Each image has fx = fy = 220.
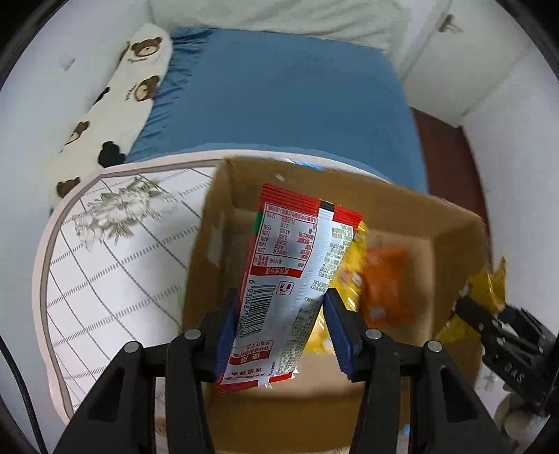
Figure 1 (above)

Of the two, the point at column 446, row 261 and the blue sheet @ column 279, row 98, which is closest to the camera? the point at column 446, row 261
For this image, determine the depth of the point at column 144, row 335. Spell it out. twenty-two centimetres
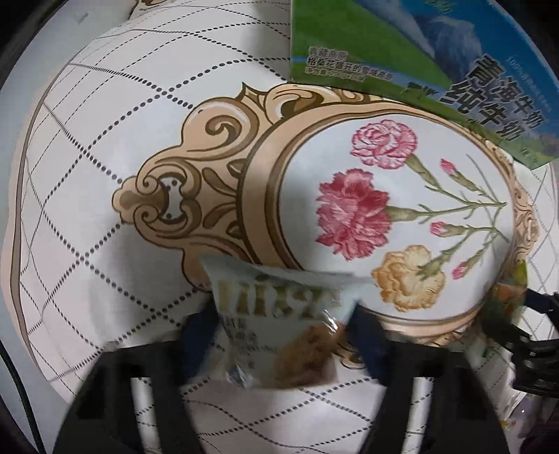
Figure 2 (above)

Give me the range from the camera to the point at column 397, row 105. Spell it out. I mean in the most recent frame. eleven centimetres
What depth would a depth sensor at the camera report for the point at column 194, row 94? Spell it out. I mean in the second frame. nine centimetres
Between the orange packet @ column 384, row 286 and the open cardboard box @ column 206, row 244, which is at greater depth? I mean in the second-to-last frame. the orange packet
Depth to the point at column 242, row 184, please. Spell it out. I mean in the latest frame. ten centimetres
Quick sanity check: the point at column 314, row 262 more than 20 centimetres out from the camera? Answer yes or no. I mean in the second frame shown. no
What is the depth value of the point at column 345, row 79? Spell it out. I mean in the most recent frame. ten centimetres
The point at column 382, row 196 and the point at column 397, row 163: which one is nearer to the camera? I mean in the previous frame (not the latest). the point at column 382, row 196
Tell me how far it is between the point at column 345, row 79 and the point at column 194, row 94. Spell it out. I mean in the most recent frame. nine centimetres
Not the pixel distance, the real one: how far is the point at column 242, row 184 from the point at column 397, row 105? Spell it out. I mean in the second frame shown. eleven centimetres
